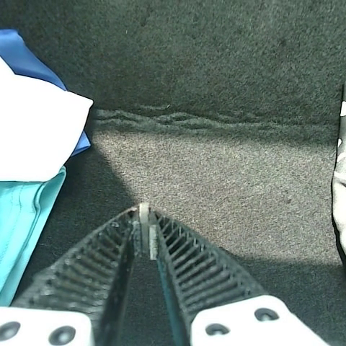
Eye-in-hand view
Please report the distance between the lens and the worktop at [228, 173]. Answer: Roughly 9.3 in.
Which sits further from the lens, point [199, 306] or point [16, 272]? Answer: That's point [16, 272].
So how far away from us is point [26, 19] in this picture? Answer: Estimated at 8.7 in.
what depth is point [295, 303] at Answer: Depth: 9.9 in.
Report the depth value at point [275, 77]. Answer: It's 8.8 in away.
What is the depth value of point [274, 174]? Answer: About 9.3 in.
